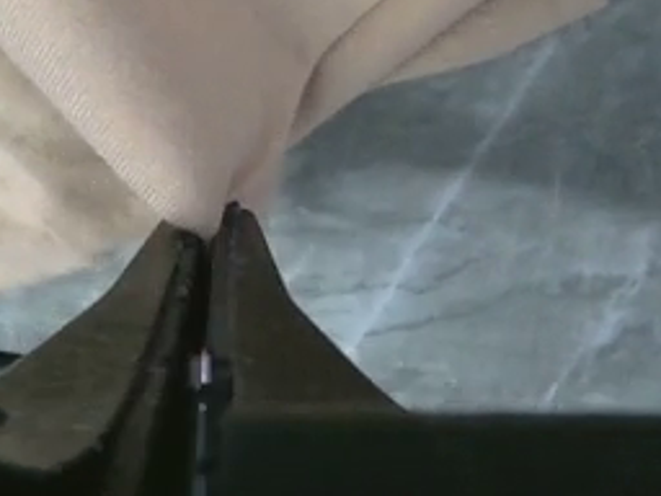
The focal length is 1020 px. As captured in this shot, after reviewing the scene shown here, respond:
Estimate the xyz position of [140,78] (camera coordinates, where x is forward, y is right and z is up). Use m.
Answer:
(0.125, -0.024, 0.021)

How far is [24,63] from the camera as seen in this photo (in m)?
0.12

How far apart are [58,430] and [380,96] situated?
0.10m

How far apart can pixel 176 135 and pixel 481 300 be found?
0.07 metres

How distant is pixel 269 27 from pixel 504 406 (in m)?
0.10

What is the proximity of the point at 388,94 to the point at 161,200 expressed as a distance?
44 mm

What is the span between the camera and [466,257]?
177mm

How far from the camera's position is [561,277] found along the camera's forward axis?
17.6cm

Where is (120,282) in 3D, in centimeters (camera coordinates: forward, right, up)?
(11.2, -2.3, -0.4)

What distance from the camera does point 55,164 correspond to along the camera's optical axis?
0.15m

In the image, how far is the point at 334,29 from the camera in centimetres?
13.9

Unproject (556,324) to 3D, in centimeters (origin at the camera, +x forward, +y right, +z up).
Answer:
(18.3, 3.9, -1.3)

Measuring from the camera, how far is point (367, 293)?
187 millimetres

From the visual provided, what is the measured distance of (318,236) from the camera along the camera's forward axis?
0.18m

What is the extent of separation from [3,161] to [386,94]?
6.0cm

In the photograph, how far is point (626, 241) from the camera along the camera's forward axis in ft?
0.55

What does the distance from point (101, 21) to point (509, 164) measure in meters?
0.07

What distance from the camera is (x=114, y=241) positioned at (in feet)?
0.54
